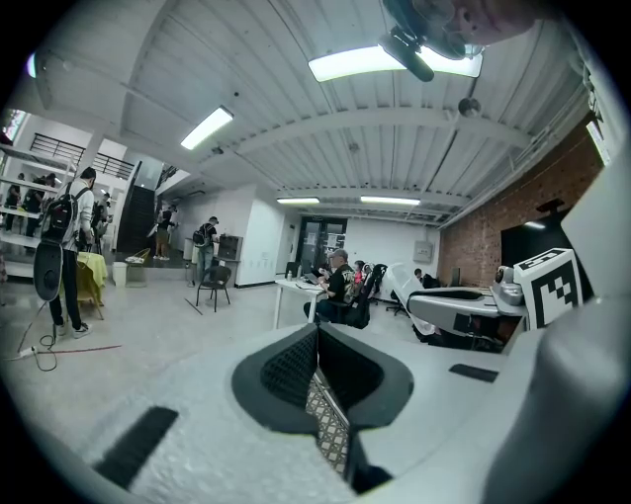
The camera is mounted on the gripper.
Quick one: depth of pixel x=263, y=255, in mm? 4176 mm
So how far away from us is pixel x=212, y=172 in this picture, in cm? 309.5 cm
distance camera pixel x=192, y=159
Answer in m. 2.513 m
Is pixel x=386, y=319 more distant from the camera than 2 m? yes
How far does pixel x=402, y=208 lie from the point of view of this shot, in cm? 352.2 cm
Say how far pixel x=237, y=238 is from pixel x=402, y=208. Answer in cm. 431.6 cm
